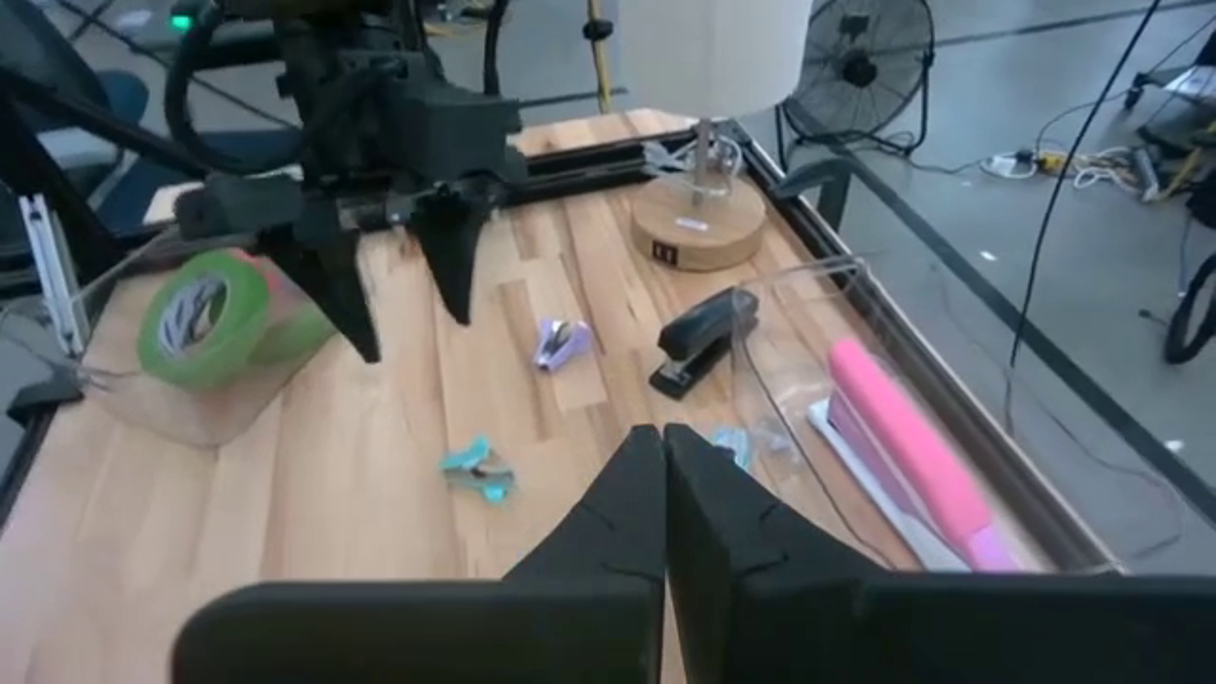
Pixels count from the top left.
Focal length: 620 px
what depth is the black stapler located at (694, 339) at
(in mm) Close to 494 mm.
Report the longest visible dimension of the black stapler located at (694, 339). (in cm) I'd guess 12.0 cm.
